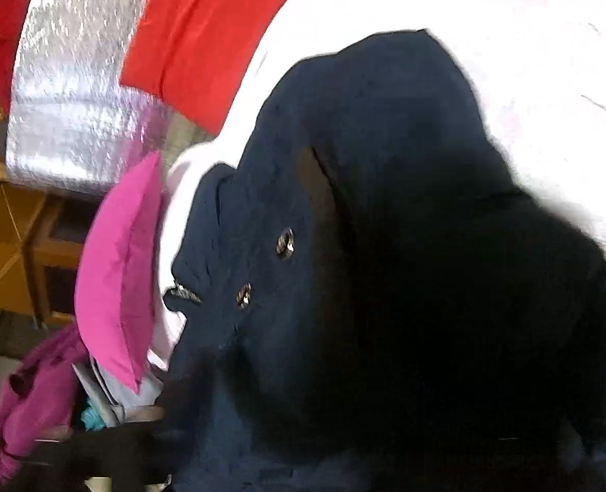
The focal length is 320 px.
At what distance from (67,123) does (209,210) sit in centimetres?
73.6

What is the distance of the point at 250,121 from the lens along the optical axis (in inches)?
14.08

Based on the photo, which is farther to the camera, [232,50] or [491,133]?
[232,50]

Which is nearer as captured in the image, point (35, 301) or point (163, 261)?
point (163, 261)

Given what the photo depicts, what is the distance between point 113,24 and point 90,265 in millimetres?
592

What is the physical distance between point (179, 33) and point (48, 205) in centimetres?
69.2

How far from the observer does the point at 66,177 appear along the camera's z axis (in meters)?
0.755

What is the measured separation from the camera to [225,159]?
421mm

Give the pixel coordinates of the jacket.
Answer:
[371,268]

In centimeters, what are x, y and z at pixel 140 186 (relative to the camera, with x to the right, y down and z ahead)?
(-24.1, -9.4, 42.2)

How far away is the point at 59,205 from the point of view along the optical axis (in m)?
0.794

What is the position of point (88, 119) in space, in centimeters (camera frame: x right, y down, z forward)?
(-57.6, -36.6, 67.2)

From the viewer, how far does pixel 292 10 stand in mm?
339

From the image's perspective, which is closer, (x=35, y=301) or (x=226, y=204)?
(x=226, y=204)

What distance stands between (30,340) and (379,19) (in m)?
4.903

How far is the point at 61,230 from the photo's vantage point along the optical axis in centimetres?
75.2

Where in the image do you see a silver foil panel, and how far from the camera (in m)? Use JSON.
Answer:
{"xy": [76, 62], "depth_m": 0.546}

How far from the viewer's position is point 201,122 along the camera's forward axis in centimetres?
56.3

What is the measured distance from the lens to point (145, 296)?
0.482 metres
